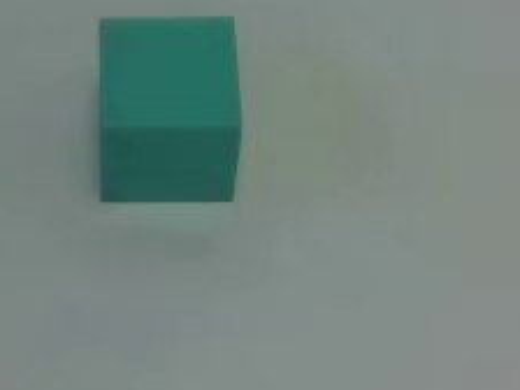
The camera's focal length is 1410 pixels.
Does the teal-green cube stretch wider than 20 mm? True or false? true
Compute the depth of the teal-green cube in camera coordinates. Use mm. 405
